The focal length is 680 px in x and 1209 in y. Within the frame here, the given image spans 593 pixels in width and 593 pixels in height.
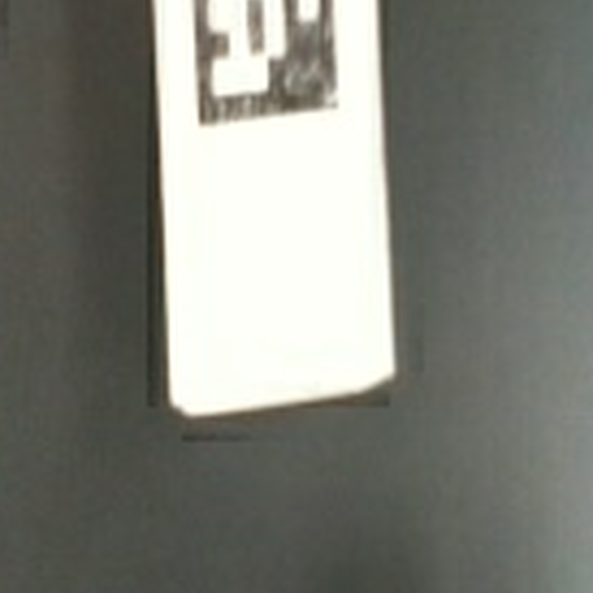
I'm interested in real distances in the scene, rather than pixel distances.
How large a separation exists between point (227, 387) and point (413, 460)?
4.4cm

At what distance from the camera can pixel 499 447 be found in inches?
4.92

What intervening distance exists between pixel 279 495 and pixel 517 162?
56 mm

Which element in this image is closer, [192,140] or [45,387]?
[192,140]

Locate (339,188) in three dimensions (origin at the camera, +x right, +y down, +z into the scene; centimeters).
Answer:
(0.6, -0.9, 9.6)

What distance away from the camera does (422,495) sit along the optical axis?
0.405 feet

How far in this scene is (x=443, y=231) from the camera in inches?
4.95

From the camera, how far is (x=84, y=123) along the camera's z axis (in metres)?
0.121

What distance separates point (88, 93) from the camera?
12.1cm

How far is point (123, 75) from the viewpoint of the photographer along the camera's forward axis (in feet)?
0.398

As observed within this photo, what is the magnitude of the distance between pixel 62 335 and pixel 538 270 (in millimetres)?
86

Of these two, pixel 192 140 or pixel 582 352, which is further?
pixel 582 352

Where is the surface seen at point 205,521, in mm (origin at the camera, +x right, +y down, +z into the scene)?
(-16, 22, 120)

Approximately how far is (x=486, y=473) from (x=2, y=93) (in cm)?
9.4

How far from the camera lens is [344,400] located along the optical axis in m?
0.122

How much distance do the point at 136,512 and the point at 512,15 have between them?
85 millimetres

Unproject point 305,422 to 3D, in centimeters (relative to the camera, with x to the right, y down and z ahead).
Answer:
(0.2, 1.3, 12.2)

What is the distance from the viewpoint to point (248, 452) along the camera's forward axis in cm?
12.1

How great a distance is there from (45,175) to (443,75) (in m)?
0.072

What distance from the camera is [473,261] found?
12.6cm
